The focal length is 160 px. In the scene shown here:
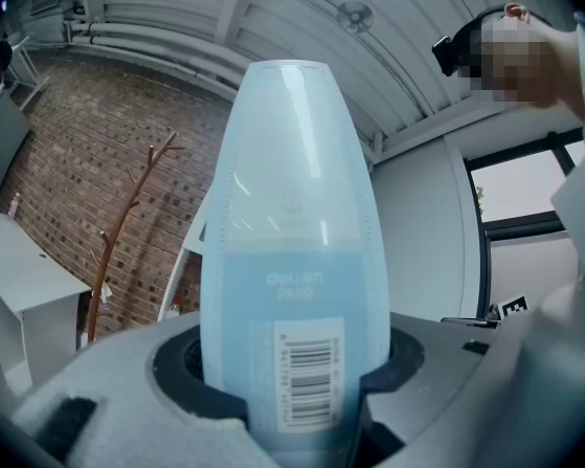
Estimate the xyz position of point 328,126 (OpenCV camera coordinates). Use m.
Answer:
(0.022, -0.067, 0.085)

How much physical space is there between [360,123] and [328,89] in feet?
5.957

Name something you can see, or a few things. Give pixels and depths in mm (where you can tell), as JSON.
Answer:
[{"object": "barcode label", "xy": [310, 385]}, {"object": "case", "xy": [296, 222], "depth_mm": 71}]

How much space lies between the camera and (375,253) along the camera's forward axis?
70mm

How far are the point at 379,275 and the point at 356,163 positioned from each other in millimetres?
60

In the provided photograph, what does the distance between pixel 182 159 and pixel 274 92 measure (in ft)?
4.111

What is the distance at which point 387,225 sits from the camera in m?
1.310

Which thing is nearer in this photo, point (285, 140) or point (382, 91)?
point (285, 140)

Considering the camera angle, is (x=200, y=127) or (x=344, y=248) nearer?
(x=344, y=248)

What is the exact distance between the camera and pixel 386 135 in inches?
55.44

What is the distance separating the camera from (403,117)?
1139 millimetres

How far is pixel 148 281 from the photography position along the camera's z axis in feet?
2.605

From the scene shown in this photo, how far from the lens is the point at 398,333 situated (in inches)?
2.48

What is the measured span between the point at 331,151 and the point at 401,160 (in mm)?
1852

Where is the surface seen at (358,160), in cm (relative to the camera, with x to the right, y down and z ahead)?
(3.7, -4.1, 8.0)

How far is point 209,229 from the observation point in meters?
0.068

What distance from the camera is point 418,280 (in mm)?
937

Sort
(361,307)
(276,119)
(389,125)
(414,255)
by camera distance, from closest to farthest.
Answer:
(361,307) < (276,119) < (414,255) < (389,125)
